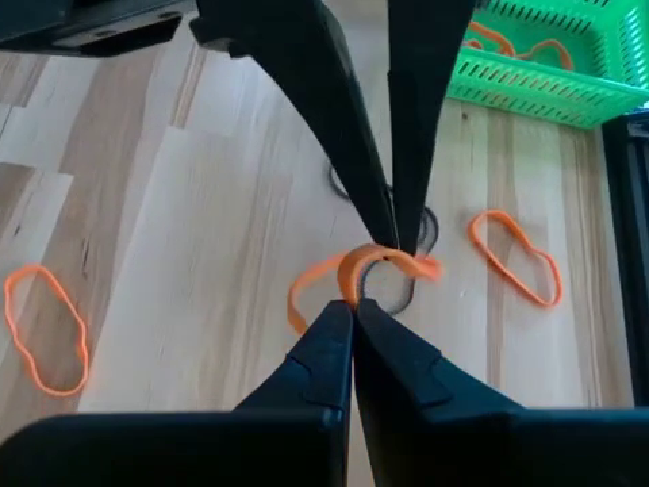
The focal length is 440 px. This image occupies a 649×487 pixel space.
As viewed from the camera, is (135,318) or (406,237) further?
(135,318)

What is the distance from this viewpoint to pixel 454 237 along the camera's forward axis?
290mm

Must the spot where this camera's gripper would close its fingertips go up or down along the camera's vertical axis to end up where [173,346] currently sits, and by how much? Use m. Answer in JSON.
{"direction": "down", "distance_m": 0.039}

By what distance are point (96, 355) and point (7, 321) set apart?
0.051 metres

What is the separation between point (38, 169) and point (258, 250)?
143mm

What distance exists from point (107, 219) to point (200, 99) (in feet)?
0.336

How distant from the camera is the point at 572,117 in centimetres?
32.4

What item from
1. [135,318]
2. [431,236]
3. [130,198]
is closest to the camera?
[135,318]

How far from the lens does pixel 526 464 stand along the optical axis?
0.036m

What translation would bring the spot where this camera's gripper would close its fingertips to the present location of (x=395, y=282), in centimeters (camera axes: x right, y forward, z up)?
(3.6, 16.3, -0.6)

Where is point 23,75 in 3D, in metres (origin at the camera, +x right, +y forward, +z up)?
(-0.198, 0.281, 0.111)

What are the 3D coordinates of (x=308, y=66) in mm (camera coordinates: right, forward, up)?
(-4, 100, 40)

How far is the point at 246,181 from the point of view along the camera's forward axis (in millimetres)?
280

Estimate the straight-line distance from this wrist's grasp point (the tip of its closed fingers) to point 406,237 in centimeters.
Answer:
2.9

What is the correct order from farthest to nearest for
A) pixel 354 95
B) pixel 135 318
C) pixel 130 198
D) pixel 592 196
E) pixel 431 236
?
pixel 592 196 → pixel 431 236 → pixel 130 198 → pixel 135 318 → pixel 354 95

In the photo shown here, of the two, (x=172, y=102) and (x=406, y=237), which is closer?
(x=406, y=237)

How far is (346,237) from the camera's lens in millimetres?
278

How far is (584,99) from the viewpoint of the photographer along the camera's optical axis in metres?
0.301

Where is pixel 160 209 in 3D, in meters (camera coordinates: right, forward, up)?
(-0.100, 0.265, 0.021)

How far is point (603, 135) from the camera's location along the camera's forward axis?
339 mm

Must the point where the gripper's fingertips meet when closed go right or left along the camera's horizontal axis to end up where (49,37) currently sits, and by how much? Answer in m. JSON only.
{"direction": "left", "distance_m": 0.073}

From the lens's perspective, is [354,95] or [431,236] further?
[431,236]

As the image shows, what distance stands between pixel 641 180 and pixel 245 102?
0.932ft

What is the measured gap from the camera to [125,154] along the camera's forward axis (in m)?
0.273

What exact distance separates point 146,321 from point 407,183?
184 millimetres

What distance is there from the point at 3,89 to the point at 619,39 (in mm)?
437

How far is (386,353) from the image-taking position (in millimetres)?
75
